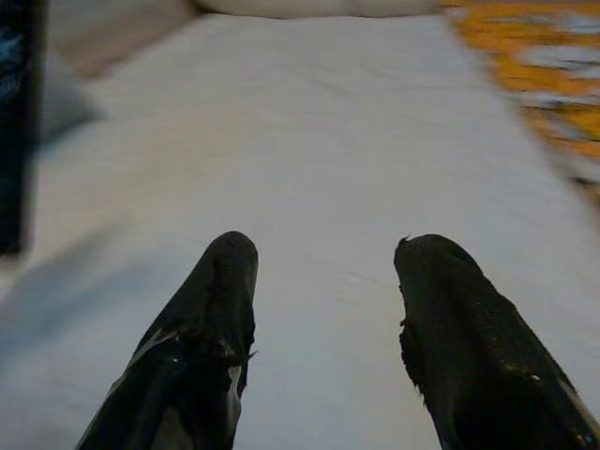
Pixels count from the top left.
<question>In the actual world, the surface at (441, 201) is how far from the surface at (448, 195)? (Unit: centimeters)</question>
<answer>~1.4 cm</answer>
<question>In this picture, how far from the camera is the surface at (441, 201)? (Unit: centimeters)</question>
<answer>The surface at (441, 201) sits about 41.1 cm away.</answer>
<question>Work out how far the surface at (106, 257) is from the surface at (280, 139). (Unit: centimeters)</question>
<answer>Just about 27.4 cm.</answer>
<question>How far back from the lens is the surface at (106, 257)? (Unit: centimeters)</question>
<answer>The surface at (106, 257) sits about 35.3 cm away.</answer>
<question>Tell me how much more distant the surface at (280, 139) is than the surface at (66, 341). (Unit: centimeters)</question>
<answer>Roughly 23.1 cm farther from the camera.</answer>
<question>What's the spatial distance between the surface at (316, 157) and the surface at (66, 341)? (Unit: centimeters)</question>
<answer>Around 33.2 cm.</answer>
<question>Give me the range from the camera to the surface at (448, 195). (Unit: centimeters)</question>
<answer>I'd estimate 41.7 cm.</answer>
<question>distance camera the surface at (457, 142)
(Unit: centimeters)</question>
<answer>50.3 cm, roughly.</answer>
